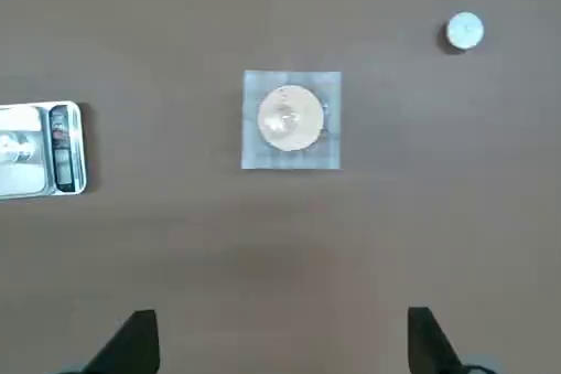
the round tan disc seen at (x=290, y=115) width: 83 millimeters
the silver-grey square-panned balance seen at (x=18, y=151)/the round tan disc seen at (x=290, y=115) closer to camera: the round tan disc
